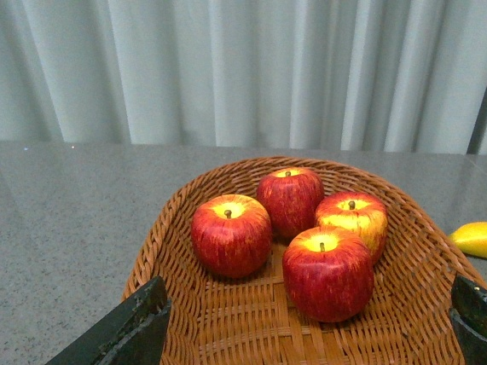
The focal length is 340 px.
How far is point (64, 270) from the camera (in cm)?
33.3
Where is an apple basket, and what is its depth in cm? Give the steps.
Pixel: (241, 350)
Opposite edges: (127, 283), (485, 283)
Size in the image = 485 - 127 = 358 px
True size ≈ 23.9 cm
Distance = focal length * true size / size in the image = 340 * 23.9 / 358 = 22.7 cm
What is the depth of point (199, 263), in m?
0.31
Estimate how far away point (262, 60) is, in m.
0.61
